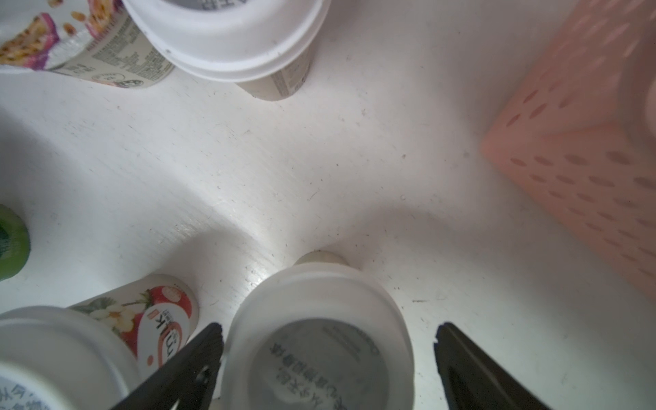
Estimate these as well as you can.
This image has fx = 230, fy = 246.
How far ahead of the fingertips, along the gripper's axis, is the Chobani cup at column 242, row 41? 0.020 meters
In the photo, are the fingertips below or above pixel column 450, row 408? above
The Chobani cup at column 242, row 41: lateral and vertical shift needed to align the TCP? left: 0.027 meters, up: 0.098 meters
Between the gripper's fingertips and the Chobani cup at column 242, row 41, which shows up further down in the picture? the gripper's fingertips
